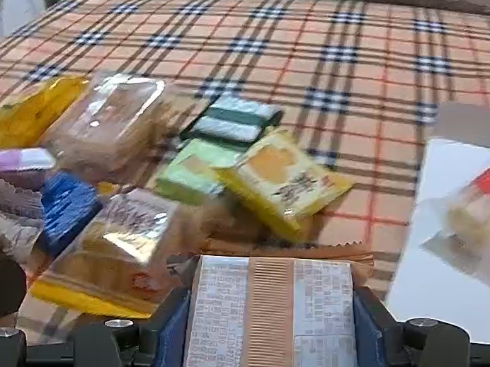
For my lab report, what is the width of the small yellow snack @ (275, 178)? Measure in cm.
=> approx. 5.8 cm
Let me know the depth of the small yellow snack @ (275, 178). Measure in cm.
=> approx. 32.5 cm
